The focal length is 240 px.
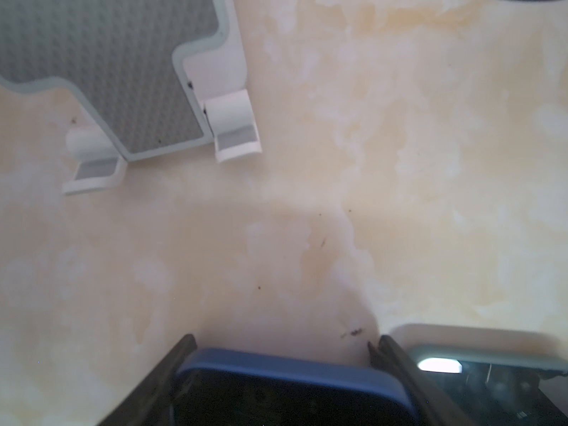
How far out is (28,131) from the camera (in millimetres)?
98

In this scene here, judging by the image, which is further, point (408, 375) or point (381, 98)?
point (381, 98)

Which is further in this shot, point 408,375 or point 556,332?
point 556,332

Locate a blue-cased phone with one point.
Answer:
(284, 368)

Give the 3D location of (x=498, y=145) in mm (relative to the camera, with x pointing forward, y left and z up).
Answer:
(93, -84, 25)

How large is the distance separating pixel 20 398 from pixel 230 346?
0.091 metres

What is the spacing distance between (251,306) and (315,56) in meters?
0.096

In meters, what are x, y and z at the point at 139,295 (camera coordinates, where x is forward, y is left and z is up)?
(0.097, 0.059, -0.031)

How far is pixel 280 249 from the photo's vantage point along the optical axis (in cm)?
9.6

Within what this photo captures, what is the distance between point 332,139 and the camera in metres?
0.095

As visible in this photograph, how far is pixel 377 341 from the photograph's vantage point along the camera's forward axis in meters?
0.095

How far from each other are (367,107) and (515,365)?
10.3 cm

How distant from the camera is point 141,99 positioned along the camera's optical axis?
70mm

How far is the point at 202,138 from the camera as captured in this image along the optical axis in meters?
0.084

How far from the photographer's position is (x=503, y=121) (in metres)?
0.093

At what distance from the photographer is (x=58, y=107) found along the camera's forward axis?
0.097 metres

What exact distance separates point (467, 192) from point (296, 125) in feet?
0.236
